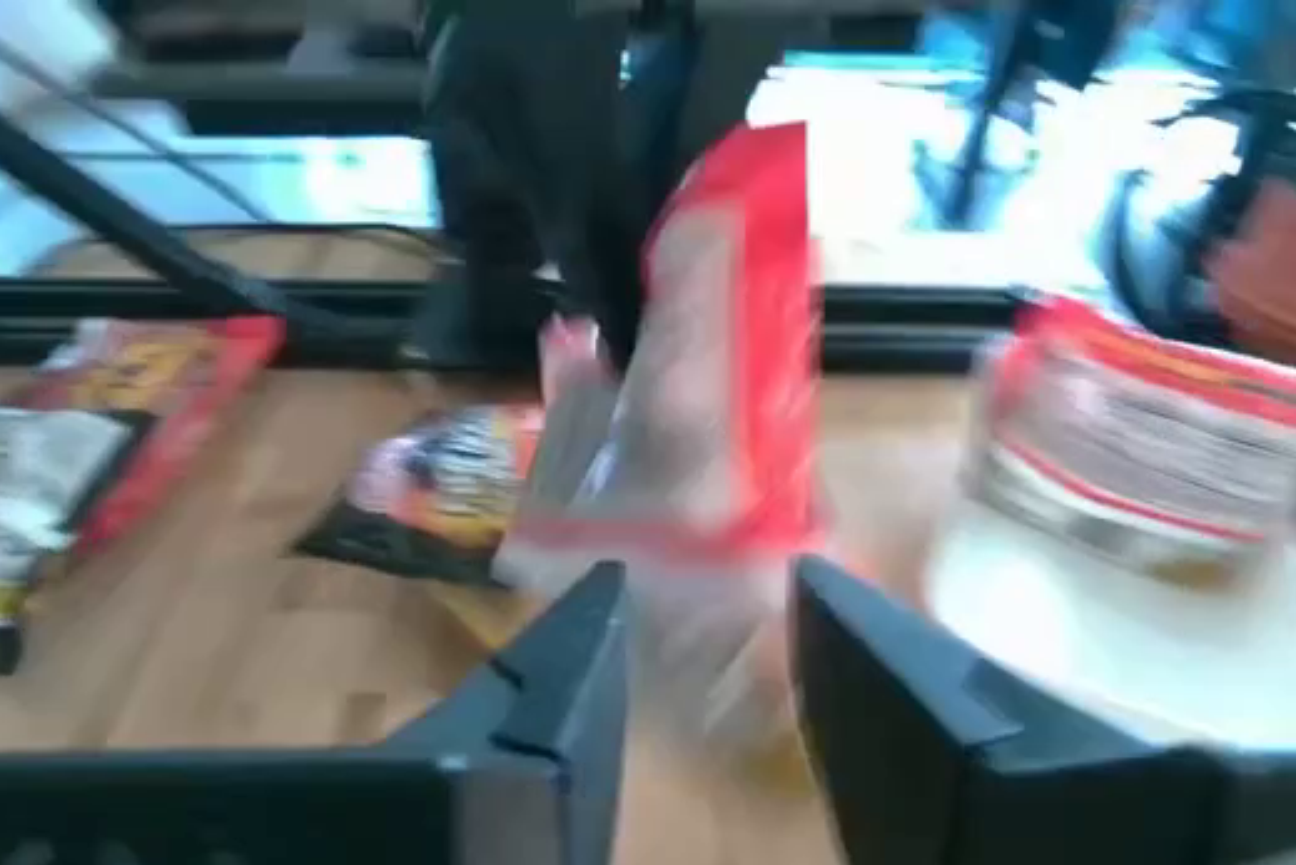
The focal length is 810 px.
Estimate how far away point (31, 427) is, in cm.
35.7
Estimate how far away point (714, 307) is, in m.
0.148
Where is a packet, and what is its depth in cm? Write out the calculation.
Pixel: (1165, 447)
Edges: (1141, 568), (1206, 349)
Size in the image = √((1206 − 1141)² + (568 − 349)²) = 228 px
Actual size ≈ 10.3 cm
Distance from the camera = focal length × actual size ÷ size in the image = 810 × 10.3 ÷ 228 = 36.6 cm
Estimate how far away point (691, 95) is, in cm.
16.1
